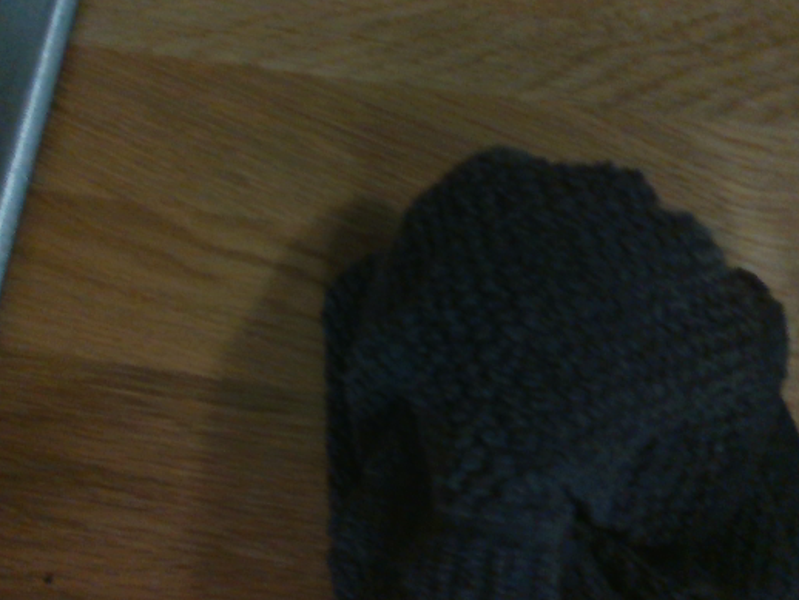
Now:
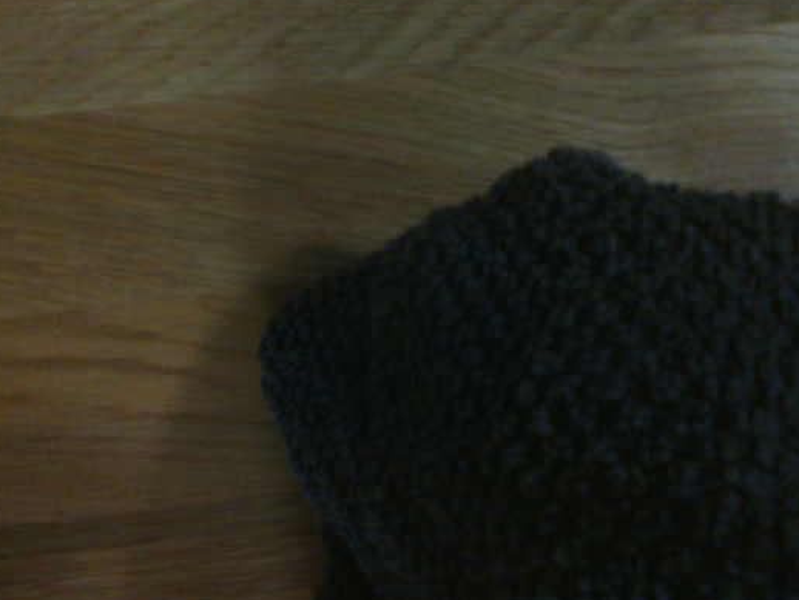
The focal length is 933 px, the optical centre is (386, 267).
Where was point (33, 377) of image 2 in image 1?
[220, 262]
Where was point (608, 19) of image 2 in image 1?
[746, 103]
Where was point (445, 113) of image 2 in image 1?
[596, 143]
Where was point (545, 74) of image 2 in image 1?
[685, 133]
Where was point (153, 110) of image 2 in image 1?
[366, 86]
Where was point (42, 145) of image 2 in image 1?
[274, 91]
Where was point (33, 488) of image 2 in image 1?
[198, 346]
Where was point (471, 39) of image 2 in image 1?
[631, 92]
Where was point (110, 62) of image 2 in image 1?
[342, 43]
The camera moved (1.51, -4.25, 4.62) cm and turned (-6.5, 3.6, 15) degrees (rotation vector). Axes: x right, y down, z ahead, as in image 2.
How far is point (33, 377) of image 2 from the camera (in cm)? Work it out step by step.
Same point in image 1: (220, 262)
Lens distortion: small
Without the rotation = (220, 262) rotated by (6.5, -3.6, -15) degrees = (149, 208)
Parallax in y = 208 - 377 = -169 px
Pixels from centre = 208 - 267 = -59 px
Depth = (focal length * move down - pixels from centre * move ahead) / parallax = (933 * (-4.25) - (-59) * 4.62) / (-169) = (-3965.25 - (-272.58)) / (-169) = -3692.67 / (-169) = 21.9 cm
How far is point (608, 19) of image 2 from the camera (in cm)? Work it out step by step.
Same point in image 1: (746, 103)
Lens distortion: small
Without the rotation = (746, 103) rotated by (6.5, -3.6, -15) degrees = (622, -85)
Parallax in y = -85 - 19 = -104 px
Pixels from centre = -85 - 267 = -352 px
Depth = (focal length * move down - pixels from centre * move ahead) / parallax = (933 * (-4.25) - (-352) * 4.62) / (-104) = (-3965.25 - (-1626.24)) / (-104) = -2339.01 / (-104) = 22.5 cm
